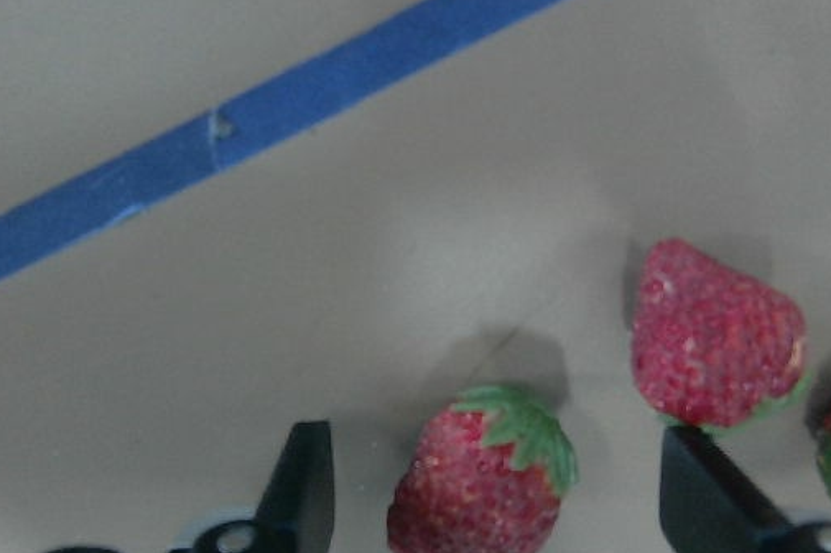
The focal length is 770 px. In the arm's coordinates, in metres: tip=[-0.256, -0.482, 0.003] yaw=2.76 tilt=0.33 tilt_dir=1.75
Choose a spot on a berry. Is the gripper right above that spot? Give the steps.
Berry: pixel (479, 494)
Spot straight below the gripper: (497, 456)
Offset right in the picture ≈ -0.008 m
Offset up in the picture ≈ 0.009 m, ignoring height (the point only appears below the landing spot because of the viewpoint)
Picture right, in the arm's axes = (cos(yaw), sin(yaw)) = (cos(2.76), sin(2.76)) = (-0.928, 0.372)
Picture up, in the arm's axes = (-sin(yaw), cos(yaw)) = (-0.372, -0.928)
Move = offset right * picture right + offset up * picture up = -0.008 * (-0.928, 0.372) + 0.009 * (-0.372, -0.928) = (0.004, -0.011) m
New position = tip + move = (-0.256, -0.482) + (0.004, -0.011) = (-0.252, -0.493) m
Length of the move = sqrt(0.004^2 + (-0.011)^2) = 0.012 m
Lined up (within 0.02 m)? 0.012 < 0.02, so yes
